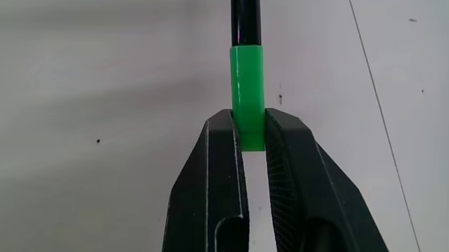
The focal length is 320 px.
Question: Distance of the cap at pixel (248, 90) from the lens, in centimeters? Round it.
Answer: 10

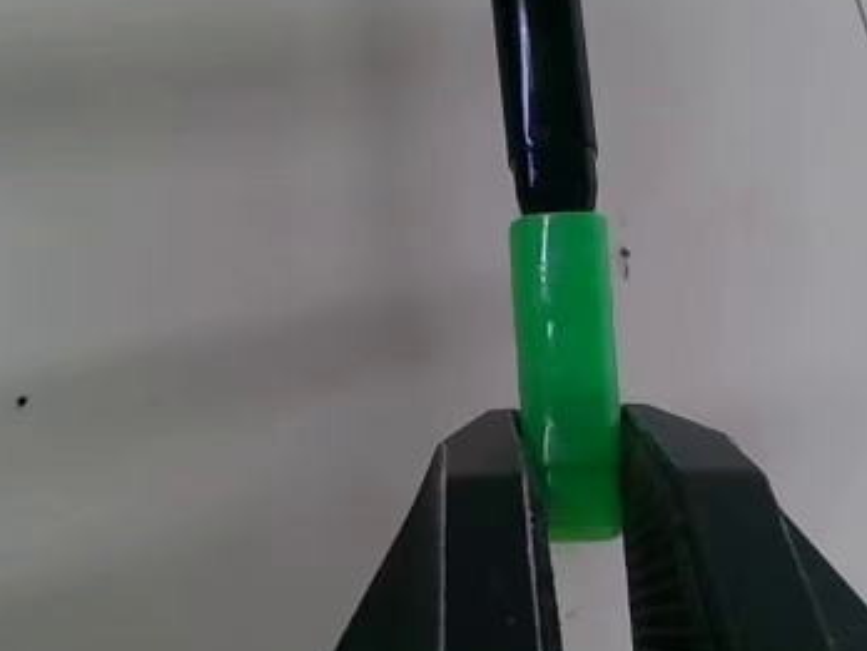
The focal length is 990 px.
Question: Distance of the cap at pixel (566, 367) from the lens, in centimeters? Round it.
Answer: 10

